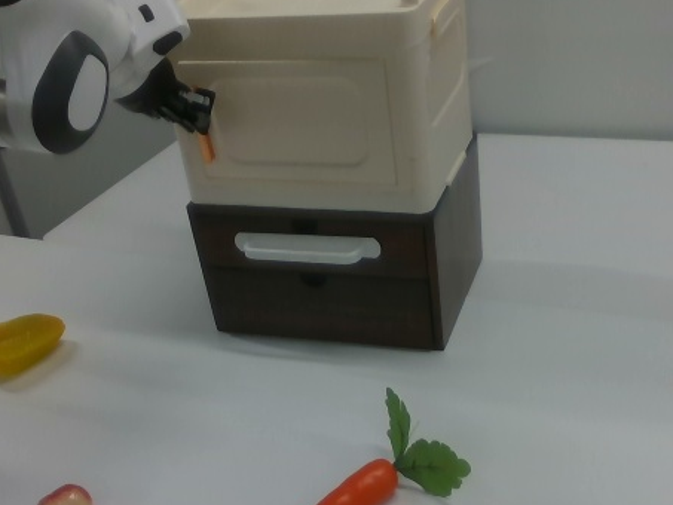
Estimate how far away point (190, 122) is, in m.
1.089
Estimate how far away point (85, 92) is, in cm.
84.1
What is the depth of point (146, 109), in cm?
100.2
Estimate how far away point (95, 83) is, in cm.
85.0
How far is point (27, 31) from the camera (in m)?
0.803
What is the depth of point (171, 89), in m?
1.003
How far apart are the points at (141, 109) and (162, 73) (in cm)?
4.8
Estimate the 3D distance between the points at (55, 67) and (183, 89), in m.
0.222
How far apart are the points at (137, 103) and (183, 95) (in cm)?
6.0
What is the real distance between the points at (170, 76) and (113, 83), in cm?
8.5
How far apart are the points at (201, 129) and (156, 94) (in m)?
0.137
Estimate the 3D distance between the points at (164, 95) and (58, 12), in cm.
19.6
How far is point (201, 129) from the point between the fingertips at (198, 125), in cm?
2.2
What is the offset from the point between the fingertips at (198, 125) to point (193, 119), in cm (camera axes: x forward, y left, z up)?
-5.2, -0.3, -0.4
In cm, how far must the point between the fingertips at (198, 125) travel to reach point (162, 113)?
7.2
